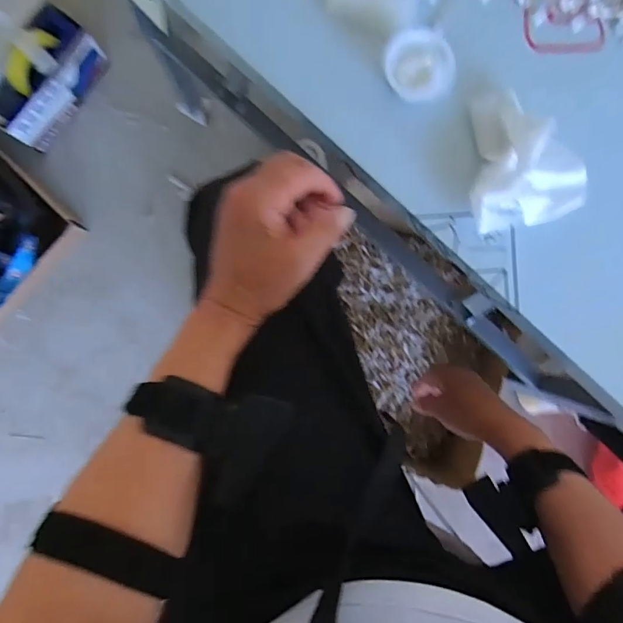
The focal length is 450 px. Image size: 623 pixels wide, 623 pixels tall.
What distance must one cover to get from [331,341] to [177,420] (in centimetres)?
13.1

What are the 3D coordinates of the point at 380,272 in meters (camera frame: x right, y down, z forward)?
(0.123, -0.069, 0.802)

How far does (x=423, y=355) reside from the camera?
769 mm

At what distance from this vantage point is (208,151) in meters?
0.86

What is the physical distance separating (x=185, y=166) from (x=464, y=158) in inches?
26.43

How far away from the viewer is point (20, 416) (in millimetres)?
821

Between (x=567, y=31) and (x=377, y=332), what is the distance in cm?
48.1

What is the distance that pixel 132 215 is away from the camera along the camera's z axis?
907 millimetres

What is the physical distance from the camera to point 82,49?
2.451 ft

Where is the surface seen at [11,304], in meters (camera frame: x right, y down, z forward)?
(-0.514, -0.012, 0.775)

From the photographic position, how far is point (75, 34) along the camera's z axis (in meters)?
0.73

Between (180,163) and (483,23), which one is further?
(180,163)

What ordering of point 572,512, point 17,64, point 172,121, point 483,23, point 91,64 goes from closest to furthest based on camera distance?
point 572,512, point 483,23, point 17,64, point 91,64, point 172,121

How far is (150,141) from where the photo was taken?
880 millimetres

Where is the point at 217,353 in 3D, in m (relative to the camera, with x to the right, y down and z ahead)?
(-0.058, 0.026, 0.281)

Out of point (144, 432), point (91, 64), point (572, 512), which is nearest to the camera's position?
point (144, 432)

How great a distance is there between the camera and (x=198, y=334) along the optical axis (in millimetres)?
277

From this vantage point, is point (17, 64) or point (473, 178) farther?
point (17, 64)

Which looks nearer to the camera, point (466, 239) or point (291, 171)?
point (291, 171)

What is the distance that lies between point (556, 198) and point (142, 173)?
2.523 ft

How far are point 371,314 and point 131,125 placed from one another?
57.5 cm

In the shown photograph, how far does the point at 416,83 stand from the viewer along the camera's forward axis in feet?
1.22

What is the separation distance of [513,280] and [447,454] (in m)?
0.48
